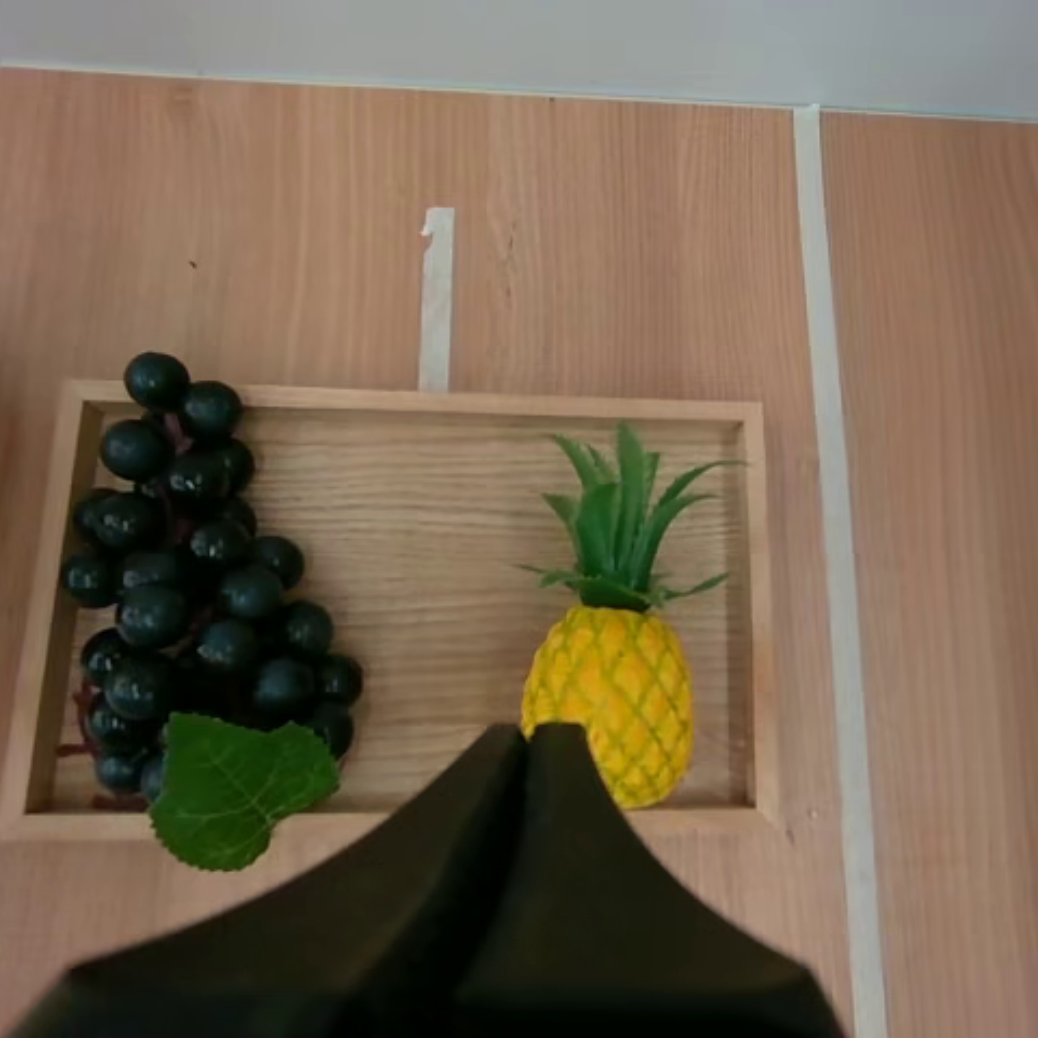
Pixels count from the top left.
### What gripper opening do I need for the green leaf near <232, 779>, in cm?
Side to side, the width of the green leaf near <232, 779> is about 4.7 cm.

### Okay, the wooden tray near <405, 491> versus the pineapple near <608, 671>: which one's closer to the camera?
Weighing the wooden tray near <405, 491> against the pineapple near <608, 671> for camera distance, the nearer is the pineapple.

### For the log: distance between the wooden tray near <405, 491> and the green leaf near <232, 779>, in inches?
The direct distance between the wooden tray near <405, 491> and the green leaf near <232, 779> works out to 4.7 in.

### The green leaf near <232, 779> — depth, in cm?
The estimated depth of the green leaf near <232, 779> from the camera is 25.9 cm.

